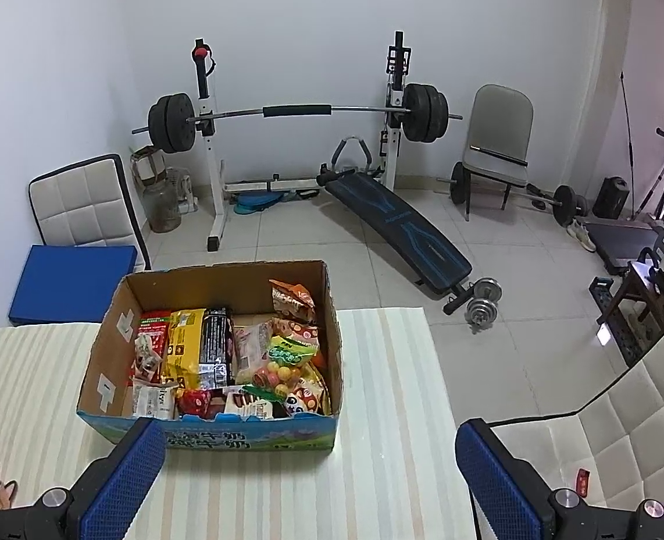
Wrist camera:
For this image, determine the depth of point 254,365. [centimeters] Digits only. 47.8
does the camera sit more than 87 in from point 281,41 No.
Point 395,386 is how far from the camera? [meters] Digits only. 0.504
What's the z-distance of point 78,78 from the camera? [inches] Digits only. 43.6
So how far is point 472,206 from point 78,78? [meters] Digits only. 2.348
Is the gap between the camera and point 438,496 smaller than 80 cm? Yes.
